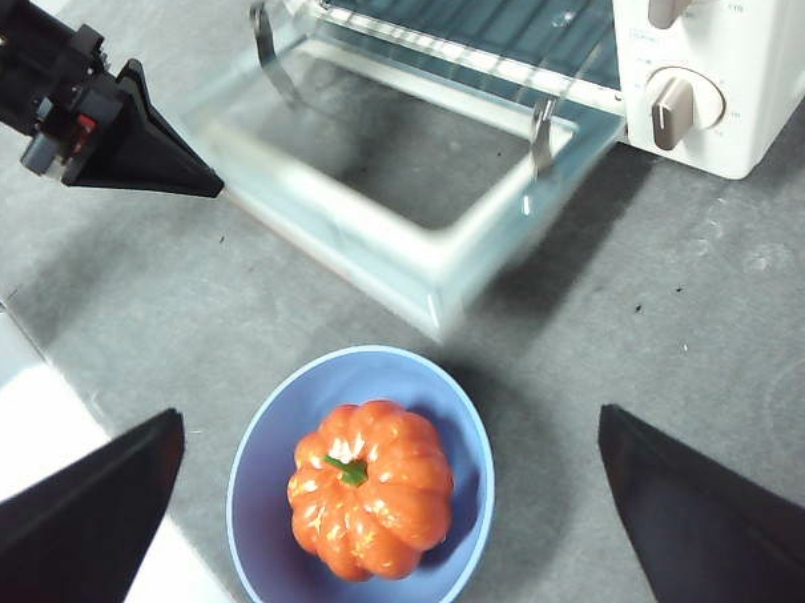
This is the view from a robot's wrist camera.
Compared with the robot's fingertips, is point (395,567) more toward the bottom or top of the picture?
Bottom.
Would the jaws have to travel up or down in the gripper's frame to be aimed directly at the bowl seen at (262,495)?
Down.
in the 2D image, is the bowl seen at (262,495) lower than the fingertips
Yes.
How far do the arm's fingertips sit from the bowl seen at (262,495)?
~21.4 cm.
